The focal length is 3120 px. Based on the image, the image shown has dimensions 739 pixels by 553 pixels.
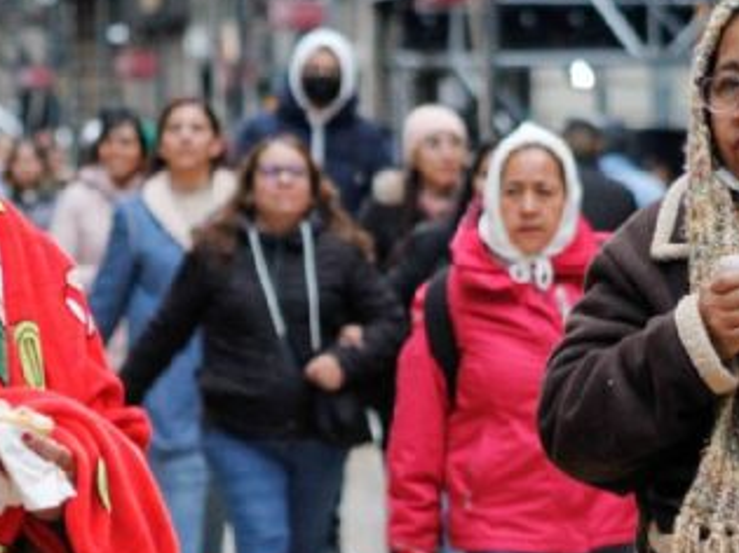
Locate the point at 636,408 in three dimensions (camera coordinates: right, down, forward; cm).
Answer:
(40, 20, 462)

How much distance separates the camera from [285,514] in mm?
10662

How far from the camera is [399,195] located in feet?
45.2

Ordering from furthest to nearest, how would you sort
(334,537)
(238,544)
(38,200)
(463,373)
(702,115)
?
1. (38,200)
2. (334,537)
3. (238,544)
4. (463,373)
5. (702,115)

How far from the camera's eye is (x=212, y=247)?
1071cm

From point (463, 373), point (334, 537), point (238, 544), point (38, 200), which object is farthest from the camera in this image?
point (38, 200)

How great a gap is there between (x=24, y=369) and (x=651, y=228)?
1035 millimetres

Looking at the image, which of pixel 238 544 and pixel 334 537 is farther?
pixel 334 537

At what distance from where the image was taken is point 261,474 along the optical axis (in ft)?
34.9

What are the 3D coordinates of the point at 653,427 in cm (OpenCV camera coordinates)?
(42, 22, 460)

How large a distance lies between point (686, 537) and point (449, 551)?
17.5ft

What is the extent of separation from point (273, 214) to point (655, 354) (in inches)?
243

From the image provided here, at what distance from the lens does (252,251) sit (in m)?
10.8

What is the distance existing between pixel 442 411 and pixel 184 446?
4.03 metres

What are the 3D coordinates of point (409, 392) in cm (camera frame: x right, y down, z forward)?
(11, 31, 843)

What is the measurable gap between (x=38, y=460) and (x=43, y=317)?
1.34ft

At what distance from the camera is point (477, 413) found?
27.3 ft

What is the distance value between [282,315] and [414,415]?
7.76 ft

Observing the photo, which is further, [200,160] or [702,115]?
[200,160]

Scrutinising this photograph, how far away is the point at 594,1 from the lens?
1504 inches

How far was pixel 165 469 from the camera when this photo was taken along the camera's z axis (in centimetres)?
1231

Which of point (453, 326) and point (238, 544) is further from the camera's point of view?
point (238, 544)

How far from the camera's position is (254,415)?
10.6 m
